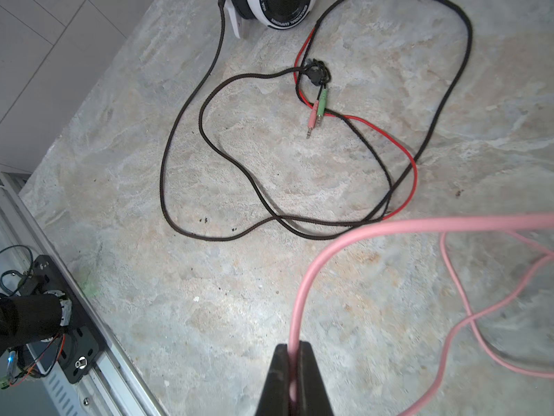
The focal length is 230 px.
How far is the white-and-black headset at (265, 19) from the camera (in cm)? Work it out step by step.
Actual size: about 10.5 cm
Endpoints: (230, 19), (303, 19)
Size in the image = 303 - 230 = 73 px
Depth = focal length * actual size / size in the image = 230 * 10.5 / 73 = 33.1 cm
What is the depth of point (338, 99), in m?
0.31
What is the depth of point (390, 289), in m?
0.27
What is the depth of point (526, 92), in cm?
26.0
